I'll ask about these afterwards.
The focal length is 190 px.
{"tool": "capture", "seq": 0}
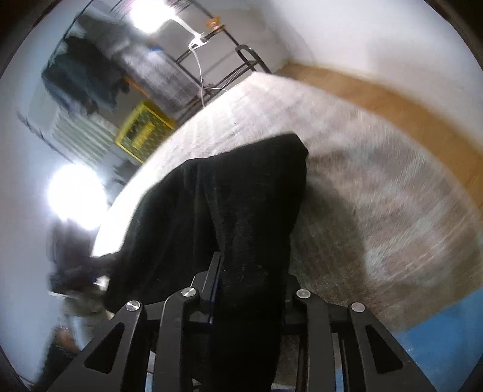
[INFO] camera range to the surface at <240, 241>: 11.5 cm
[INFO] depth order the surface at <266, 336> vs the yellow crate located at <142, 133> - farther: the yellow crate located at <142, 133>
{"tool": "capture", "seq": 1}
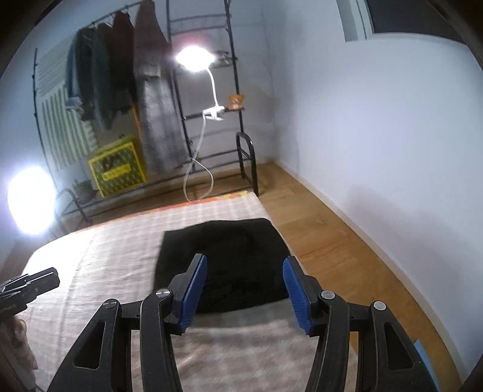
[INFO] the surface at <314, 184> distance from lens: 115.7 cm
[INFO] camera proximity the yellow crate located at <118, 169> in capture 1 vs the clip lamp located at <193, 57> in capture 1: the clip lamp
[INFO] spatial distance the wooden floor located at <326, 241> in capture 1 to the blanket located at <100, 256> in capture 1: 92.4 cm
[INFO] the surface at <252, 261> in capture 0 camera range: 10.2 cm
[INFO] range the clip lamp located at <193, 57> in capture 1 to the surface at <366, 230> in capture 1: 115.2 cm
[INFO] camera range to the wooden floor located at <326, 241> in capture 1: 83.5 cm
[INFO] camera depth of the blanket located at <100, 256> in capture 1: 41.8 cm
